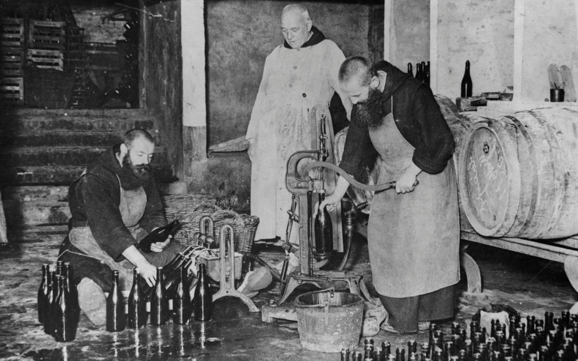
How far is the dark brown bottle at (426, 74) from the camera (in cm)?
718.4
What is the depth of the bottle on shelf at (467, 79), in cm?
641.8
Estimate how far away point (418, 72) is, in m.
7.199
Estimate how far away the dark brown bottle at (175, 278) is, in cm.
451.2
